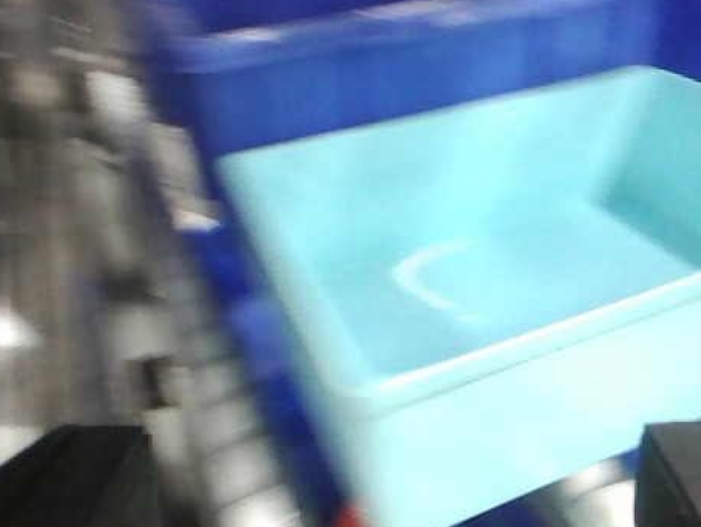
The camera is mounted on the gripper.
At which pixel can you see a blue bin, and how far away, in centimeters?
528,302, 49 cm

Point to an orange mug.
I'd need a view that shows the orange mug, and this one doesn't.

